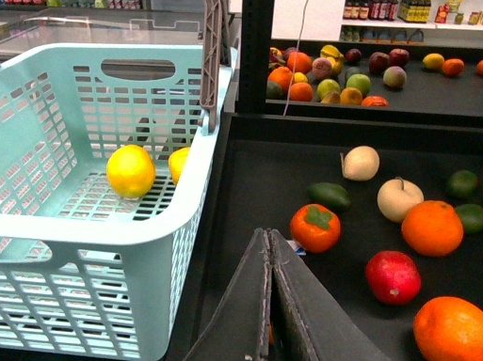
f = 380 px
If the red fruit near column 394, row 278 tows the lemon near column 130, row 167 behind it, which way is the pair heading in the image, right or left? Return JSON. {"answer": "right"}
Which side of the frame should the arm head for if it wants to touch the red fruit near column 394, row 278: left or right? Return JSON. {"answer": "right"}
After turning the image 90 degrees clockwise, is the green fruit near column 330, row 196 above or below the lemon near column 130, row 167? Return JSON. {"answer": "below"}
A horizontal line sweeps down the photo from the top edge. Which of the green fruit near column 330, row 196 or the red fruit near column 394, row 278 does it touch first? Return JSON. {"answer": "the green fruit"}
